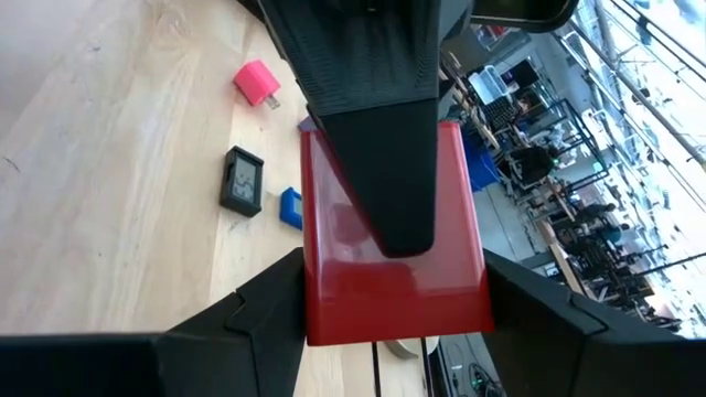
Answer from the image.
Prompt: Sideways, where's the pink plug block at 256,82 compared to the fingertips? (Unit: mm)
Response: 121 mm to the left

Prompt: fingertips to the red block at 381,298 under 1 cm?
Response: No

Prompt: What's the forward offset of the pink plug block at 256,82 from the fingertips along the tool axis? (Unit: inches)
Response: About 12.6 in

